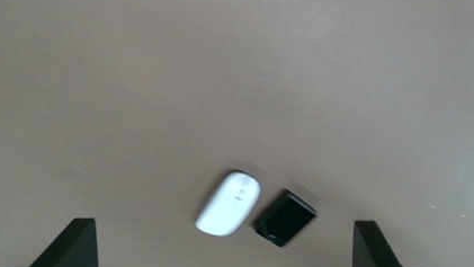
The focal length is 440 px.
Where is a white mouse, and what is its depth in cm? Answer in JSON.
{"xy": [224, 212], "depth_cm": 64.3}
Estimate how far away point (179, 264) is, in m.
0.679
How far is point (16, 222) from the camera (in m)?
0.577
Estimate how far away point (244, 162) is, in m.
0.642
